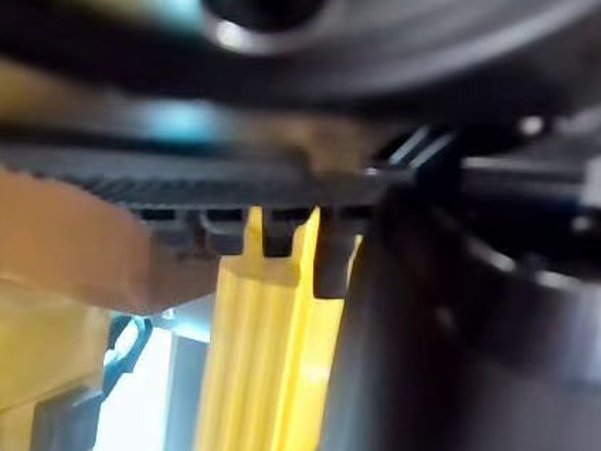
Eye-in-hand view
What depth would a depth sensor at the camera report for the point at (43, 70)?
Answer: ~0.04 m
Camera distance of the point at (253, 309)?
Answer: ~0.21 m
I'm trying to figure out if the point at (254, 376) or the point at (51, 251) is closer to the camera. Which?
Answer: The point at (254, 376)
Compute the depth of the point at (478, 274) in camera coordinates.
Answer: ~0.05 m
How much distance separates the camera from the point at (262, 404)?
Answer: ~0.21 m
